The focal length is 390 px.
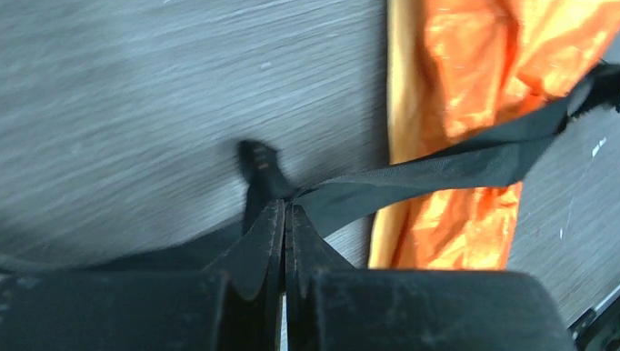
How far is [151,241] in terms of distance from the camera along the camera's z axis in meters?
0.182

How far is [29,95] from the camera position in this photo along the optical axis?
0.492ft

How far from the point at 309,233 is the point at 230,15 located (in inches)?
5.02

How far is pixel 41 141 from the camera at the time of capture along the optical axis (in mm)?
154

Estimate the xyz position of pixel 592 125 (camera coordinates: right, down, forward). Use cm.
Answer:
(25.2, -4.5, 36.0)

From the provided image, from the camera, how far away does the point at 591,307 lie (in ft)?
1.314

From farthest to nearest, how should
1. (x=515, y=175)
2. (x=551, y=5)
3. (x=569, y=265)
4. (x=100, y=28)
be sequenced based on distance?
(x=569, y=265) > (x=515, y=175) > (x=551, y=5) > (x=100, y=28)

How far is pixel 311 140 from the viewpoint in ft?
0.715

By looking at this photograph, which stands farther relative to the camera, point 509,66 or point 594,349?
point 594,349

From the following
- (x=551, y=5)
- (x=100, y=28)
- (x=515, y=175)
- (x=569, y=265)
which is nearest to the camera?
(x=100, y=28)

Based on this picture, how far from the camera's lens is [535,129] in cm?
22.8

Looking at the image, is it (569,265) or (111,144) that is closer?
(111,144)

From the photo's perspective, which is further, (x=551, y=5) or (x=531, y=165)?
(x=531, y=165)

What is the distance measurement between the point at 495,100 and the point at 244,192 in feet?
0.451

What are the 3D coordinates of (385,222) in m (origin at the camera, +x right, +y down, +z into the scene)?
(0.044, 0.027, 0.235)

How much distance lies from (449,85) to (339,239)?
10.5cm

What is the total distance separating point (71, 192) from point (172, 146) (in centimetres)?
4.7

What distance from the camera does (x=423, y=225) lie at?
217 mm

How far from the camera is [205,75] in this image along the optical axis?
0.184 m

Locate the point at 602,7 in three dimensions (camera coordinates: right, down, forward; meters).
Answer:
(0.151, -0.087, 0.206)

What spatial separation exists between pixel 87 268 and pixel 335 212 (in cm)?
12.1

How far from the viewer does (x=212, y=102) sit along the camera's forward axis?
188 mm

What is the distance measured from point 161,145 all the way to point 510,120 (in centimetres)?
18.1
